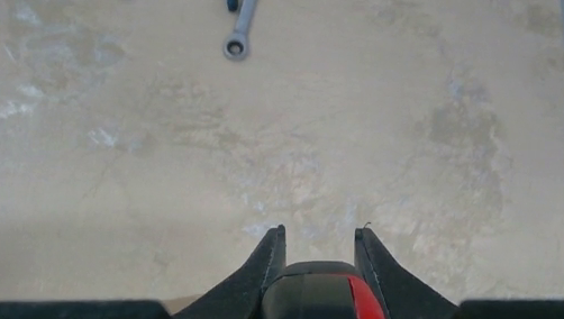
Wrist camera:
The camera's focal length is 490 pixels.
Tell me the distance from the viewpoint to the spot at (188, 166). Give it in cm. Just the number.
43.7
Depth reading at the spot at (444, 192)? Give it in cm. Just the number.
47.1
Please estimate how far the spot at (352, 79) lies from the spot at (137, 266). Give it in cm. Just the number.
26.2
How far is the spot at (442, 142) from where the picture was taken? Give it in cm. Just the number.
48.5
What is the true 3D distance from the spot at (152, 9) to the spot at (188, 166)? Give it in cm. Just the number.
15.6
